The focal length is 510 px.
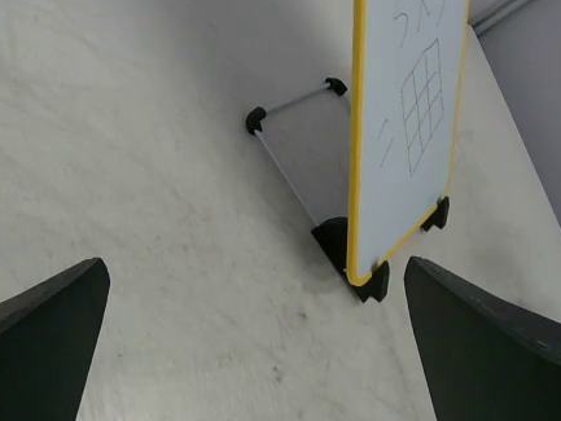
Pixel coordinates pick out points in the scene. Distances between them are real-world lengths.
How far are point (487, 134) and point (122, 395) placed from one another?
0.658 metres

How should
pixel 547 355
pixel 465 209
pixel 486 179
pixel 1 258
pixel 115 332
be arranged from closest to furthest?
1. pixel 547 355
2. pixel 1 258
3. pixel 115 332
4. pixel 465 209
5. pixel 486 179

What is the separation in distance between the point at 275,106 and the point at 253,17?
96mm

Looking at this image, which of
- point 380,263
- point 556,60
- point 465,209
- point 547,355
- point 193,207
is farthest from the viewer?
point 556,60

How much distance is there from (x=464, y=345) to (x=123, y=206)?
0.232m

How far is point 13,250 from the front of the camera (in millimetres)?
246

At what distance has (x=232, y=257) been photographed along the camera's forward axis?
0.338m

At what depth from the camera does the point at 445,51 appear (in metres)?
0.421

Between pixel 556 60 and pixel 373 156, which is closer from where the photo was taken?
pixel 373 156

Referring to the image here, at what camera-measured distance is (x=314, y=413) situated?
1.086 feet

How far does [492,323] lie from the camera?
0.097m

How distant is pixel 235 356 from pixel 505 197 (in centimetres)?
52.3

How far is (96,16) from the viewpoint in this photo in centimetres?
34.3

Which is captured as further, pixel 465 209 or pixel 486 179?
pixel 486 179

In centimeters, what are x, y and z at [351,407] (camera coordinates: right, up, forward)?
(5.0, -13.7, 35.6)

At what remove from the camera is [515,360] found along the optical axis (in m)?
0.089

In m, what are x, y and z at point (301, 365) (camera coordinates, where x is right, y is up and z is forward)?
(0.014, -0.104, 0.340)

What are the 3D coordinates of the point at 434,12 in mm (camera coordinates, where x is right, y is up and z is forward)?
(116, 149, 385)

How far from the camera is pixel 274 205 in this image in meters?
0.384

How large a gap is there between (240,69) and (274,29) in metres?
0.083

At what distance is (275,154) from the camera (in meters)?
0.408

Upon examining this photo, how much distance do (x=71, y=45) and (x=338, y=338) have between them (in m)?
0.272

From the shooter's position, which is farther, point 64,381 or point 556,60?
point 556,60
